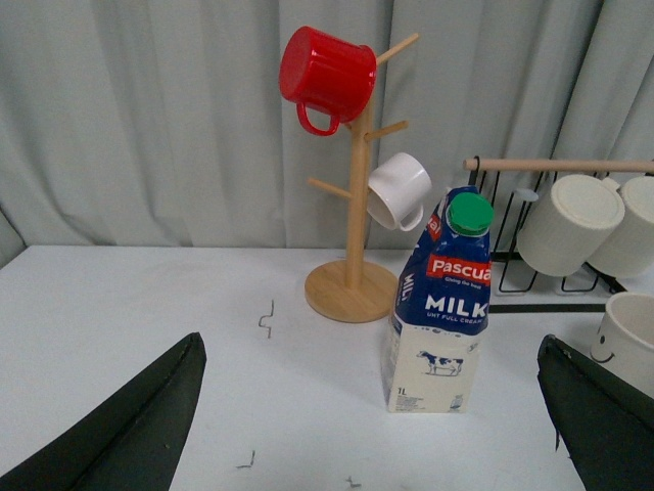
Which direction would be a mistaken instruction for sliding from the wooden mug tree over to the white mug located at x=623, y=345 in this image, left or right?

Left

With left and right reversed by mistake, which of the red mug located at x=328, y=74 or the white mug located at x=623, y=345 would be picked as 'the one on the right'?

The red mug

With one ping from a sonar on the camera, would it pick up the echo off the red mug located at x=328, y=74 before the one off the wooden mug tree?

Yes

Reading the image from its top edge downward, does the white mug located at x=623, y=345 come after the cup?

Yes

